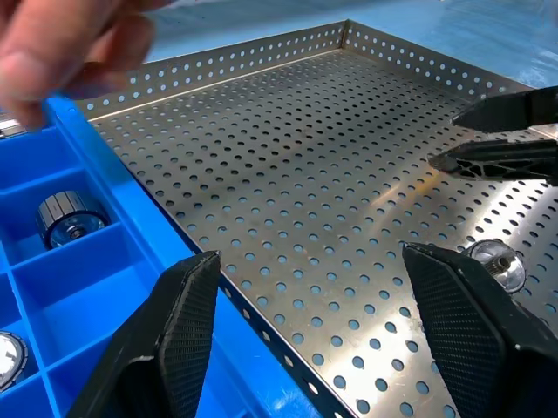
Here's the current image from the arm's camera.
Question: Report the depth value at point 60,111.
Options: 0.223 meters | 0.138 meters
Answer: 0.223 meters

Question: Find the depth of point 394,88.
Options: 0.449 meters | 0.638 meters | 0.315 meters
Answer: 0.449 meters

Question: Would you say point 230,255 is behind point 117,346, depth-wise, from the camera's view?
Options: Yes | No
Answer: Yes

